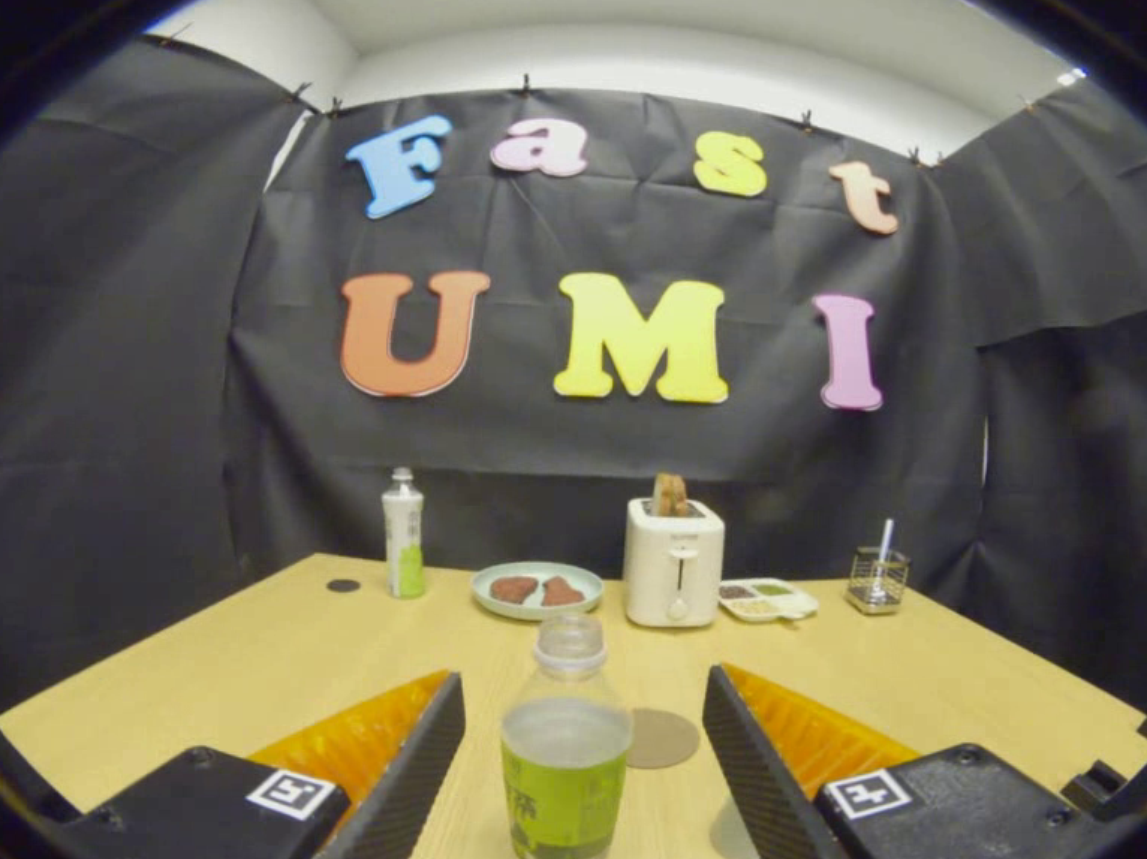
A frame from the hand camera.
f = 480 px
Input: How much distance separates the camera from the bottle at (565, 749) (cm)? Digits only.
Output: 16.4
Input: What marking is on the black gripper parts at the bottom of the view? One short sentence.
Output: Each side has a square black-and-white fiducial tag.
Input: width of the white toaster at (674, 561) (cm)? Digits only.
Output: 12.7
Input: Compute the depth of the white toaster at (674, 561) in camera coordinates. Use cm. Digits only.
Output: 61.0
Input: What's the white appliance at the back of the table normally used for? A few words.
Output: Toasting bread
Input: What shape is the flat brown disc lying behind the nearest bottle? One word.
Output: Round
